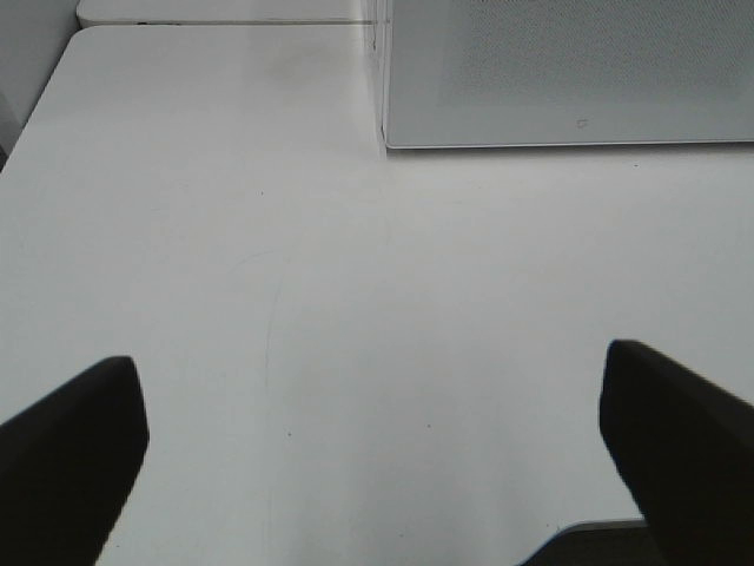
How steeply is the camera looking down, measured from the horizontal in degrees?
53
